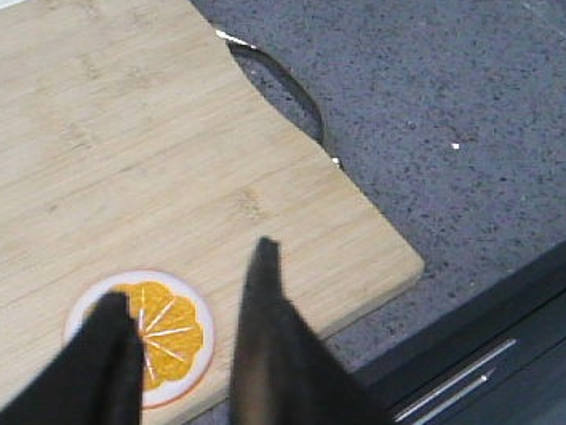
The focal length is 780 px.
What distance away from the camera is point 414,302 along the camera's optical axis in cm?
34.5

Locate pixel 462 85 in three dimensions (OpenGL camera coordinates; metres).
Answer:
(0.094, 0.067, -0.424)

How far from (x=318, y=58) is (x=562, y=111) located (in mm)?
127

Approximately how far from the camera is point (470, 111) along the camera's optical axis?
414 millimetres

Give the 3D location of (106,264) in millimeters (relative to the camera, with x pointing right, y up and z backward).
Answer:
(-74, -22, -324)

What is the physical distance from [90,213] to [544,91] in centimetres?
24.6

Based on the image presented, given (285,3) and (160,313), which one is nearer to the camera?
(160,313)

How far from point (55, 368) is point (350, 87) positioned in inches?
13.38

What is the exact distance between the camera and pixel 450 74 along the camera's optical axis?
428 millimetres

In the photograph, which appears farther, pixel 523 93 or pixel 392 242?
pixel 523 93

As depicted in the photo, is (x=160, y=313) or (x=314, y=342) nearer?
(x=314, y=342)

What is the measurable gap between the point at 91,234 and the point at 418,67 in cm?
20.3

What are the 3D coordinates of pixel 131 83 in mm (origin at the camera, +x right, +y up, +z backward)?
(-75, 64, -383)

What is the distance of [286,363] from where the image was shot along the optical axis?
9.8 centimetres

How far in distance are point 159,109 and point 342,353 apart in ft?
0.476

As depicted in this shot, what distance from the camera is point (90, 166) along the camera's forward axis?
351 mm

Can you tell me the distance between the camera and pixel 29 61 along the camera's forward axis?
0.384 metres

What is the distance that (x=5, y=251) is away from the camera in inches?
12.68

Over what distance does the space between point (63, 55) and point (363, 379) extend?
8.48 inches

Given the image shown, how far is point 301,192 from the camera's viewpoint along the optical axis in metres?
0.356

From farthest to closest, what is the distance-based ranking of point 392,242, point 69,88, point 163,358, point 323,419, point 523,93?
point 523,93
point 69,88
point 392,242
point 163,358
point 323,419

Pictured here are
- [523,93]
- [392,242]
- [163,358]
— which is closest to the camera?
[163,358]

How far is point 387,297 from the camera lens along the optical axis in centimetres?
33.9
